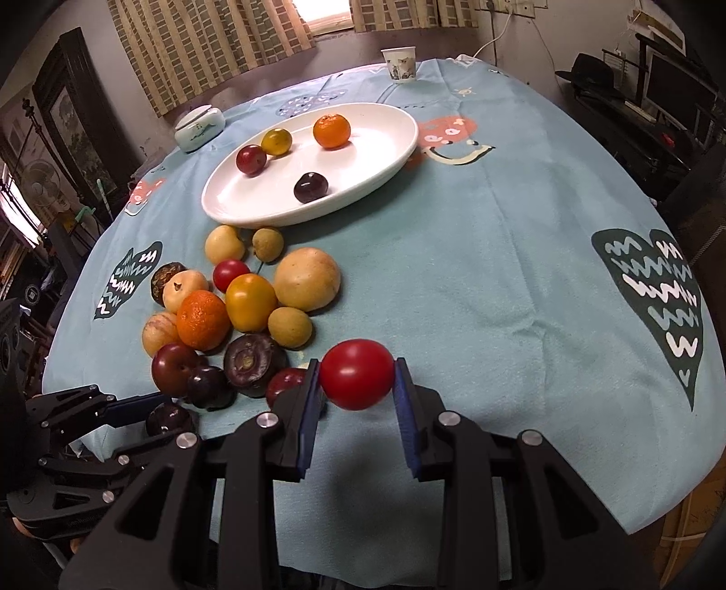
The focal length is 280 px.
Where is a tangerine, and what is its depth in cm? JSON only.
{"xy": [203, 320], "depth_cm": 17.3}
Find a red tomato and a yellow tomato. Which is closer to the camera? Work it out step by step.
Red tomato: pixel (356, 369), depth ~ 10.5 cm
Yellow tomato: pixel (250, 300), depth ~ 17.1 cm
Comparison: 10.5 < 17.1
Closer: red tomato
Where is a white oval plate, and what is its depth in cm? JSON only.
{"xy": [384, 134], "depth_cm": 29.3}
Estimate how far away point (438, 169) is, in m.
0.247
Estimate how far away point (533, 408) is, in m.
0.116
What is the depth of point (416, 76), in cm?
44.9
